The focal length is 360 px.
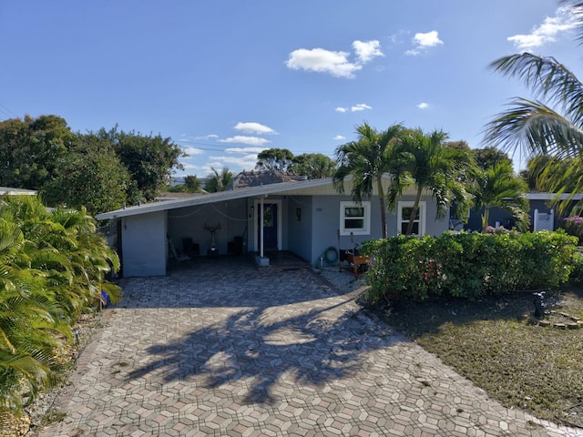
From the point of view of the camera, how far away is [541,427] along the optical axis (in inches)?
142

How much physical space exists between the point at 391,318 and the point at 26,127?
26.8 metres

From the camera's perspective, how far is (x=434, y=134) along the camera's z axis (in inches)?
344

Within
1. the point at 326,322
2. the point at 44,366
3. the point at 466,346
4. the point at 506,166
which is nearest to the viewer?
the point at 44,366

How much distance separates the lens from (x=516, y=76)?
6.29m

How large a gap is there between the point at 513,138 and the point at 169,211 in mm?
12404

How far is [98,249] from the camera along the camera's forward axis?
6.99 meters

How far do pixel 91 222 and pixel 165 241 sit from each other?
3747mm

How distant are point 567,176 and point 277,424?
6.19 metres

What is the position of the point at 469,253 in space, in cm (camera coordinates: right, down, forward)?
(379, 75, 759)

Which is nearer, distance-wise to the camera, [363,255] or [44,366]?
[44,366]

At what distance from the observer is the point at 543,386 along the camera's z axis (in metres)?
4.34

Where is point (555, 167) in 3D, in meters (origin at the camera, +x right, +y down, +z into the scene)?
(4.51, -0.87, 6.10)

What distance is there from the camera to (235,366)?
4.93 meters

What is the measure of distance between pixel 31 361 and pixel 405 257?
6.18m

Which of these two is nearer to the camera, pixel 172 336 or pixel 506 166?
pixel 172 336

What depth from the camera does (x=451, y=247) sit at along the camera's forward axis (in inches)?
289

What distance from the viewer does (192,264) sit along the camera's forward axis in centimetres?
1280

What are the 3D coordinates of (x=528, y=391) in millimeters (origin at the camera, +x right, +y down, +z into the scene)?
(2835, 2062, 4258)

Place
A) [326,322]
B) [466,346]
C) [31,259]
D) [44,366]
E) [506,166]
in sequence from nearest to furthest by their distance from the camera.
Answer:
1. [44,366]
2. [31,259]
3. [466,346]
4. [326,322]
5. [506,166]

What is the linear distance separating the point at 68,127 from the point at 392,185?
2498 centimetres

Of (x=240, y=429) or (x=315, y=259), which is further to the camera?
(x=315, y=259)

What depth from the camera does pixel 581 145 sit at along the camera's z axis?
5.37 metres
